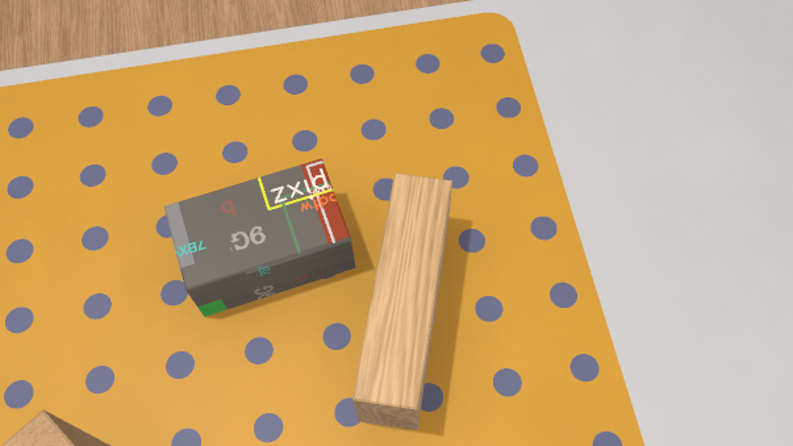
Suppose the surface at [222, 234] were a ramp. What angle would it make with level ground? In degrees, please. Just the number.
0
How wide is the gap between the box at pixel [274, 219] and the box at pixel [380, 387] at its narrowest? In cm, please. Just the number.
1.5
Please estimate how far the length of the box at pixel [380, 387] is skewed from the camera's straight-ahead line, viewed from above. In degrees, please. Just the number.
11
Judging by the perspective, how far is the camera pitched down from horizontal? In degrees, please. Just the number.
63
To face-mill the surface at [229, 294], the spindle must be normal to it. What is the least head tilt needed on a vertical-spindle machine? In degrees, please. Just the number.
90
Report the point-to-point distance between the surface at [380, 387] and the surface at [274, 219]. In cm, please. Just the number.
9.4
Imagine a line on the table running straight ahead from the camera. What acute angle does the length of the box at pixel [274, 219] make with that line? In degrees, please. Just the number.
72
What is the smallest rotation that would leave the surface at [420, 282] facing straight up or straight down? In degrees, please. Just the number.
0
